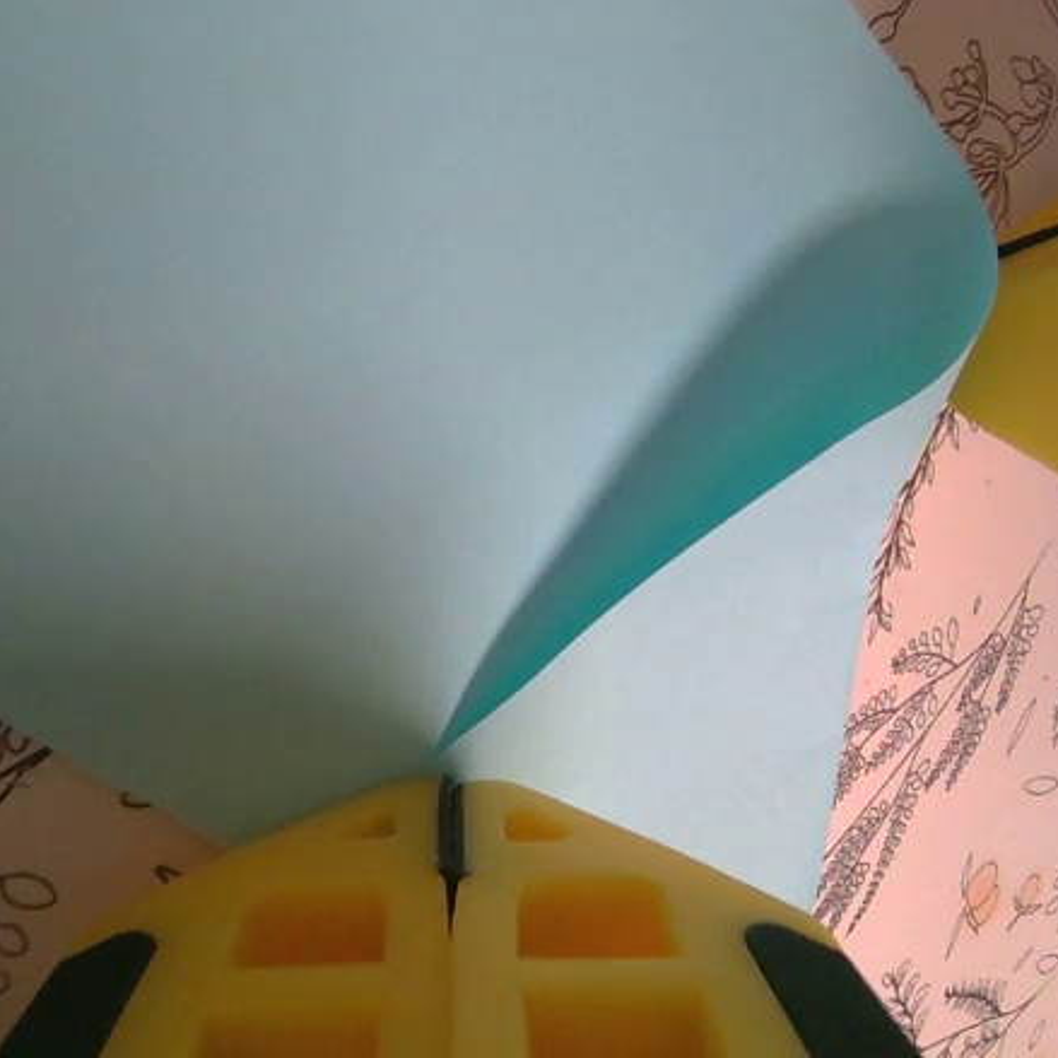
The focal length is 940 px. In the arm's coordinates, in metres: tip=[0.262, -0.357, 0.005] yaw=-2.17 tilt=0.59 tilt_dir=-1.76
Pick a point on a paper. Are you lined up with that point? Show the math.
Paper: at (181, 297)
Where the gripper would land: (442, 822)
Offset right in the picture ≈ -0.022 m
Offset up in the picture ≈ 0.052 m
Picture right, in the arm's axes = (cos(yaw), sin(yaw)) = (cos(-2.17), sin(-2.17)) = (-0.564, -0.826)
Picture up, in the arm's axes = (-sin(yaw), cos(yaw)) = (0.826, -0.564)
Move = offset right × picture right + offset up × picture up = -0.022 × (-0.564, -0.826) + 0.052 × (0.826, -0.564) = (0.055, -0.011) m
New position = tip + move = (0.262, -0.357) + (0.055, -0.011) = (0.317, -0.368) m
Distance to move = √(0.055² + (-0.011)²) = 0.056 m
Lined up (within 0.02 m)? 0.056 ≥ 0.02, so no
